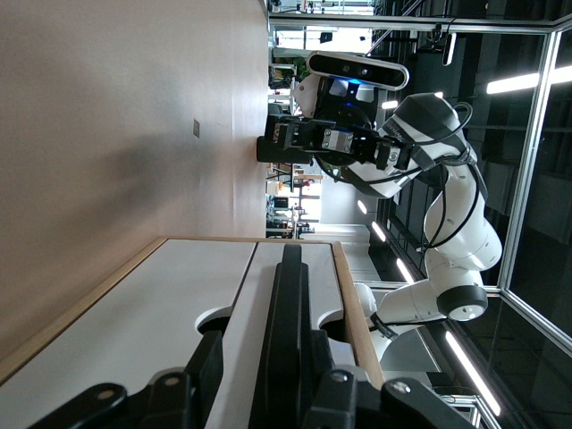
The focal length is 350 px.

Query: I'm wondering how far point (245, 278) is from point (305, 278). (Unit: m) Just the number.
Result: 0.051
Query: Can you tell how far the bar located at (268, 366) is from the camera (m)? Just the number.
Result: 0.156
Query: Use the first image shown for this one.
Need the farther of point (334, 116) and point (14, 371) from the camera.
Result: point (334, 116)
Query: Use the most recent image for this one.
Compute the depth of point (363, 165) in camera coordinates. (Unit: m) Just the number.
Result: 0.465
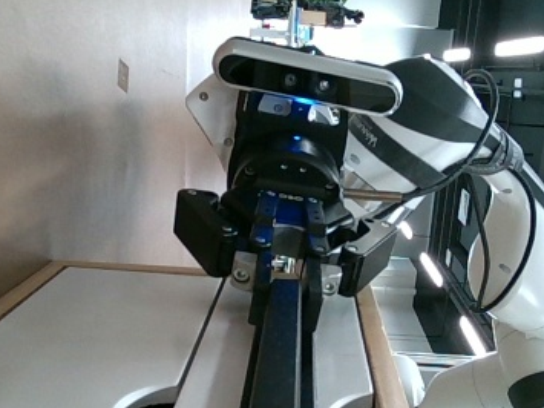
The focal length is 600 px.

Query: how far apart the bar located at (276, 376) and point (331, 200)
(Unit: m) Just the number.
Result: 0.181
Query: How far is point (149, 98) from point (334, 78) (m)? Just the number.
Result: 0.337
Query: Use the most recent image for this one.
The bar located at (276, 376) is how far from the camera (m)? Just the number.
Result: 0.177
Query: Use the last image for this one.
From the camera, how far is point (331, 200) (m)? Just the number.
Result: 0.346
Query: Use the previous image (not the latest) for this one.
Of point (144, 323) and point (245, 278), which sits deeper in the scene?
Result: point (245, 278)
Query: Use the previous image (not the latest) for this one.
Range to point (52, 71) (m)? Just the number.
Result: 0.219
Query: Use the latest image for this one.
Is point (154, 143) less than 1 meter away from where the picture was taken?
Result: Yes.
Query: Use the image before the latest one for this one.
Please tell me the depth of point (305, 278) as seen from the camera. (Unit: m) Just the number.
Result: 0.288
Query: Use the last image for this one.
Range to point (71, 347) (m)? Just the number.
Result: 0.274
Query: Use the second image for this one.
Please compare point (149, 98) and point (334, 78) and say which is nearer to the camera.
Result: point (334, 78)
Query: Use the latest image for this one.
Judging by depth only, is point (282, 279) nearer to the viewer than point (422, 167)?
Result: Yes.
